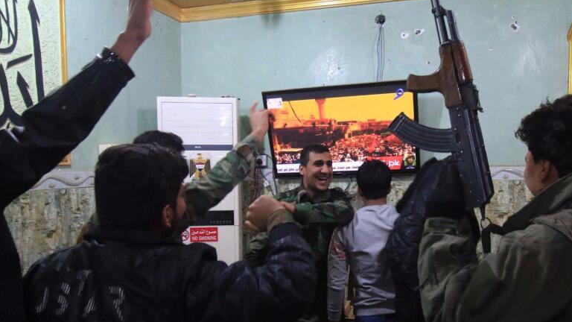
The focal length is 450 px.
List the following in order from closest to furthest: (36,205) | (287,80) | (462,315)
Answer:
(462,315) → (36,205) → (287,80)

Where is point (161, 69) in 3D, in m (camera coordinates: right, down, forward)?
(-0.98, -0.72, 3.69)

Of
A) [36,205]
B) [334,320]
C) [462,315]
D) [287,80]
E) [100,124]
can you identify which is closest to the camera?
[462,315]

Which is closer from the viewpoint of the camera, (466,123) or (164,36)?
(466,123)

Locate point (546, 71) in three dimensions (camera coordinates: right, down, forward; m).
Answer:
(1.84, -0.63, 3.08)

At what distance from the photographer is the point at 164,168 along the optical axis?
92 cm

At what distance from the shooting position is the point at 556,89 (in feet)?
10.0

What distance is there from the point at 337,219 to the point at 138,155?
1106mm

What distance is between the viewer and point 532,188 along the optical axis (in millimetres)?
1103

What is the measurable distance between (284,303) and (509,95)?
116 inches

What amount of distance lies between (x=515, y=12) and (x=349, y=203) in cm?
214

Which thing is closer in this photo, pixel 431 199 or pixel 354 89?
pixel 431 199

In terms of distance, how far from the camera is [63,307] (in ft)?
2.80

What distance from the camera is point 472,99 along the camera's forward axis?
4.79 ft

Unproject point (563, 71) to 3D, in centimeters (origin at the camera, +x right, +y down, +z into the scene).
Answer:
(194, -62, 304)

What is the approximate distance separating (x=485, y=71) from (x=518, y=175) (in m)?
0.79

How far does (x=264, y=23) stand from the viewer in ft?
12.2

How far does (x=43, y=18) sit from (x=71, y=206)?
108 centimetres

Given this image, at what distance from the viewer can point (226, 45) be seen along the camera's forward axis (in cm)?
384

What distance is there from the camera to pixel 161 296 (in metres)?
0.85

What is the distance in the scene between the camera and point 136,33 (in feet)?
2.91

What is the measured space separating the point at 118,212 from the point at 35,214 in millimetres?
1890

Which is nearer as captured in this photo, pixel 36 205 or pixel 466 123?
pixel 466 123
